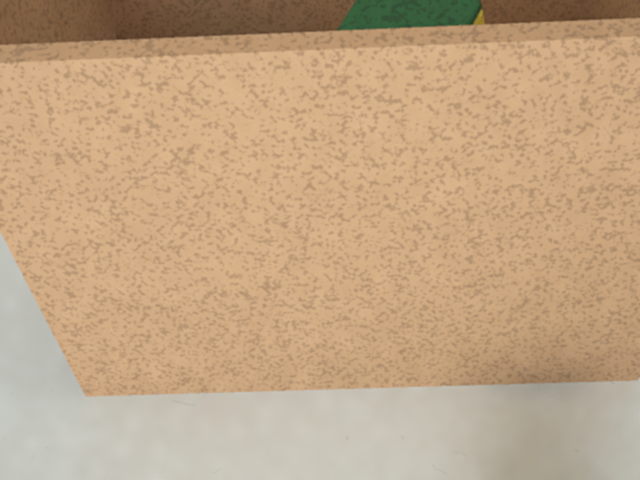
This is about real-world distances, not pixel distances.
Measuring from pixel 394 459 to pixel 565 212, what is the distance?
0.16 m

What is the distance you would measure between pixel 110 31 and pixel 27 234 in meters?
0.18

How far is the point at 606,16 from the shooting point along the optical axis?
1.402ft

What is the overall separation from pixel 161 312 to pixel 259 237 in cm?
7.3

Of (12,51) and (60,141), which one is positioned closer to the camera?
(12,51)

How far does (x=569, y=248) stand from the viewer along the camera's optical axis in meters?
0.35

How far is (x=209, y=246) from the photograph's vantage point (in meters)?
0.34

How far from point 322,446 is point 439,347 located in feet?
0.26

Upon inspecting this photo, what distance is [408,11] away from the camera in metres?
0.38

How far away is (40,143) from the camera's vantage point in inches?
11.77

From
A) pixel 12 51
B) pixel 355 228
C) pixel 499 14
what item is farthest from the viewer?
pixel 499 14

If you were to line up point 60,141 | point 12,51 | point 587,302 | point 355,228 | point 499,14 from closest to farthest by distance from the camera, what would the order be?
point 12,51
point 60,141
point 355,228
point 587,302
point 499,14

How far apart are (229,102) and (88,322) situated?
156 millimetres

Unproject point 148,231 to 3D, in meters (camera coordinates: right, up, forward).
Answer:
(-0.072, 0.004, 0.336)

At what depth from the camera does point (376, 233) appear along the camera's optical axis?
1.110 feet

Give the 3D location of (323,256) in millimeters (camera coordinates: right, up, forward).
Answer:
(2, -7, 349)

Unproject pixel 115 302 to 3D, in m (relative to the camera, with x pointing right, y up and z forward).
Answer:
(-0.096, -0.029, 0.373)

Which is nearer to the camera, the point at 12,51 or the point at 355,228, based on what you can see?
the point at 12,51

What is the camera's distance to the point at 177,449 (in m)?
0.41

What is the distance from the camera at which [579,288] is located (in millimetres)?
368

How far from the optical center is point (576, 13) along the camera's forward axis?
47.6cm

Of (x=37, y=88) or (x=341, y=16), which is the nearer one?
(x=37, y=88)

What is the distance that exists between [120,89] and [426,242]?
14.2cm
